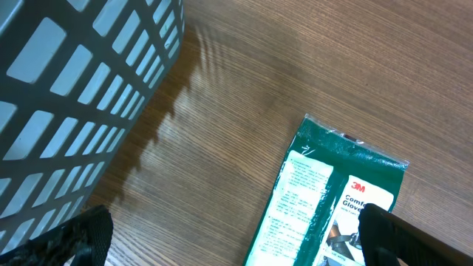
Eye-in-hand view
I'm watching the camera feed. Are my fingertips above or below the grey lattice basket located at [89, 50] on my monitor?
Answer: below
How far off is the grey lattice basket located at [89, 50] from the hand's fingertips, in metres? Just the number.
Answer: 0.110
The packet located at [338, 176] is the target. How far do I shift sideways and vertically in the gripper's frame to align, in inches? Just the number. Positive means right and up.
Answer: +4.5, -3.5
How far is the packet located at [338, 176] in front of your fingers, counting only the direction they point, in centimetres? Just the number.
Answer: 15.0
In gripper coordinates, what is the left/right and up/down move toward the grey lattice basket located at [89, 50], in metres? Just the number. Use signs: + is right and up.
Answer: -0.075, +0.057
